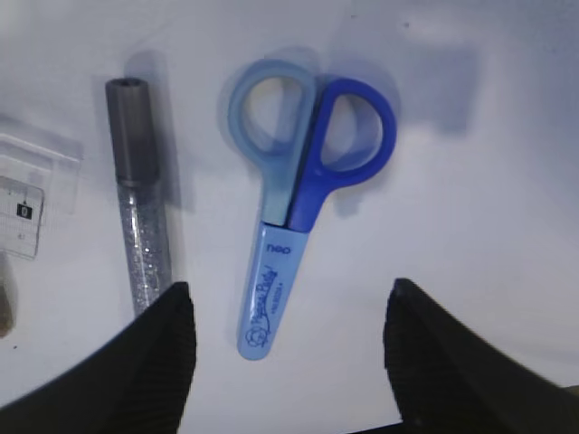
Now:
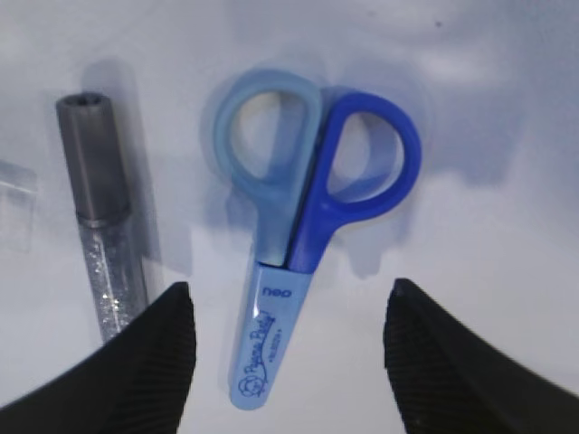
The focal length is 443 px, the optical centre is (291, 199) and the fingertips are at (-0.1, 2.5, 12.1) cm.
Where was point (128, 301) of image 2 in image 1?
[154, 253]
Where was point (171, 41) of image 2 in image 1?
[197, 35]
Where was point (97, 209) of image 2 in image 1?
[133, 171]
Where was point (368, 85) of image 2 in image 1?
[352, 73]
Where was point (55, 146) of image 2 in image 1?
[102, 119]
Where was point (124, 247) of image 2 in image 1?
[153, 205]
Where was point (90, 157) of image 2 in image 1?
[130, 127]
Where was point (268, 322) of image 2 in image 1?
[271, 276]
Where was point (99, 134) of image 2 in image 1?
[138, 109]
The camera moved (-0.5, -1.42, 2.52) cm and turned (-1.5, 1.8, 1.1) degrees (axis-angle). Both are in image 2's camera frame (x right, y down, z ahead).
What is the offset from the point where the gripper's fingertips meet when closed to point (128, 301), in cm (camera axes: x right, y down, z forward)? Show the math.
Same point in image 1: (154, 253)
Lens distortion: small
Without the rotation = (154, 253) rotated by (1.5, -1.8, -1.1) degrees = (140, 245)
Disparity in y = 245 - 301 = -56 px
Pixels from centre = 245 - 199 = 46 px
Depth = (focal length * move down - pixels from centre * move ahead) / disparity = (443 * (-1.42) - 46 * 2.52) / (-56) = (-629.06 - 115.92) / (-56) = -744.98 / (-56) = 13.3 cm
Right of the camera = (x - centre x) * depth / focal length = (128 - 291) * 13.3 / 443 = -4.9 cm
Down from the camera = (y - centre y) * depth / focal length = (301 - 199) * 13.3 / 443 = 3.1 cm
Offset = (right, down, depth) - fingertips = (-4.9, 3.1, 13.3) - (-0.1, 2.5, 12.1) = (-4.8, 0.6, 1.2) cm
Between the fingers? maybe
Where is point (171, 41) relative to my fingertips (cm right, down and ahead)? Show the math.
Same point in image 1: (197, 35)
Lens distortion: small, but the shift is too small to rely on once the turn is undone
Depth by eye ~ 10.7 cm
Right of the camera = (x - centre x) * depth / focal length = (171 - 291) * 10.7 / 443 = -2.9 cm
Down from the camera = (y - centre y) * depth / focal length = (41 - 199) * 10.7 / 443 = -3.8 cm
Offset = (right, down, depth) - fingertips = (-2.9, -3.8, 10.7) - (-0.1, 2.5, 12.1) = (-2.8, -6.3, -1.4) cm
Between the fingers? no
